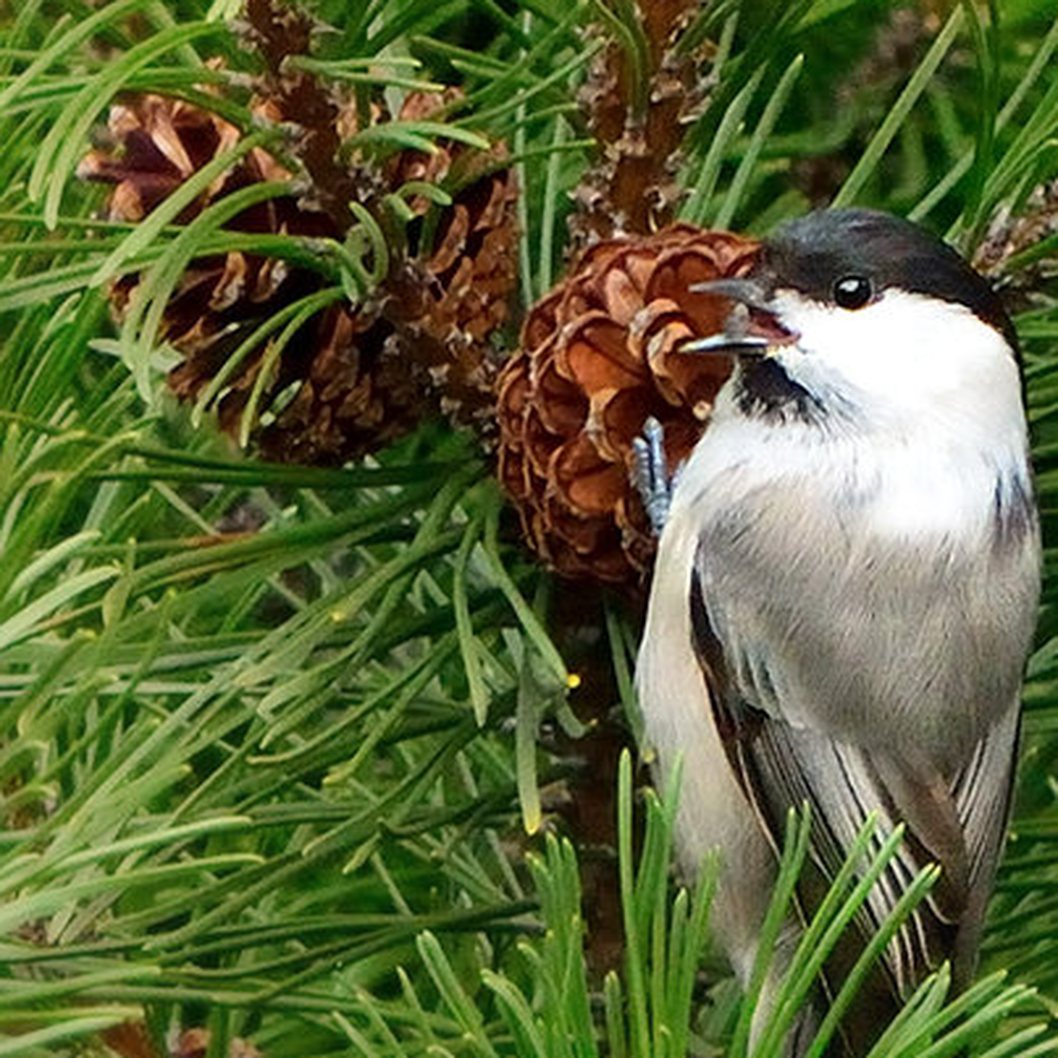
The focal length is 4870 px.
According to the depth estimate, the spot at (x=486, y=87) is 49.4 cm from the camera.
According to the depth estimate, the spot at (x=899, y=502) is 64.0 cm from the camera.
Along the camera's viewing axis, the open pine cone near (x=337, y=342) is 49.6 cm out.
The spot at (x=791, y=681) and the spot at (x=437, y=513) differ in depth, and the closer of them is the spot at (x=437, y=513).
